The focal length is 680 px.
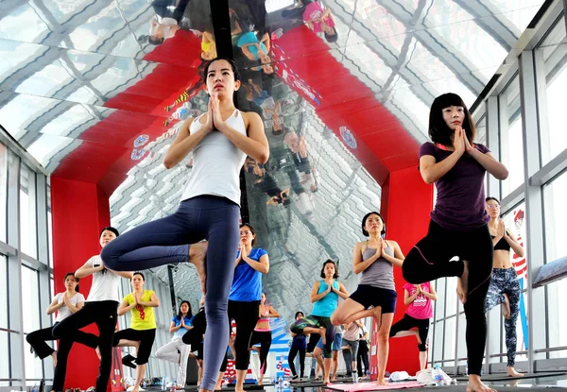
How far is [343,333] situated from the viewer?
1404cm

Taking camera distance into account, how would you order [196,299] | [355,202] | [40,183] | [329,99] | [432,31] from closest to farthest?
1. [432,31]
2. [329,99]
3. [40,183]
4. [355,202]
5. [196,299]

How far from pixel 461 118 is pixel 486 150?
23 centimetres

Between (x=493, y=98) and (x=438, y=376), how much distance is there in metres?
7.10

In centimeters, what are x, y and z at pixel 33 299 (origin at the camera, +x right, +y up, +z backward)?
(-540, -224, -1461)

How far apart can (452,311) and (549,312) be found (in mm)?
5284

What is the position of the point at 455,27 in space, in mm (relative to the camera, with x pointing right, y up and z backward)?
(2400, 2353, -9469)

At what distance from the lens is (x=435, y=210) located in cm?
371

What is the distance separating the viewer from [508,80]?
11.3 meters

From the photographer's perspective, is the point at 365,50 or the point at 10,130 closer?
the point at 365,50

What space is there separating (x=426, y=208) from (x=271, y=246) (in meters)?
11.2

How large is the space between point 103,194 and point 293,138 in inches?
190

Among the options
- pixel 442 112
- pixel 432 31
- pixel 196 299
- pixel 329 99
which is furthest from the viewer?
pixel 196 299

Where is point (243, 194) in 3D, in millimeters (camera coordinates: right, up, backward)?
(-1060, 50, -17859)

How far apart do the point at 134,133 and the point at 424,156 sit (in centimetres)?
1001

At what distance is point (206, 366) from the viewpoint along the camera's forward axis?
11.0ft

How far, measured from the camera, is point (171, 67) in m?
10.4

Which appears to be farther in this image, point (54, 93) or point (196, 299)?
point (196, 299)

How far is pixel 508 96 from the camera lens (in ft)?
38.0

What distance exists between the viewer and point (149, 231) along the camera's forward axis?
3.24 meters

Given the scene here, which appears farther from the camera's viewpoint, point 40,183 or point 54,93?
point 40,183

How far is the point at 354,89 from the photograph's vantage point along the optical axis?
11.7 metres

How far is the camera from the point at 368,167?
15203mm
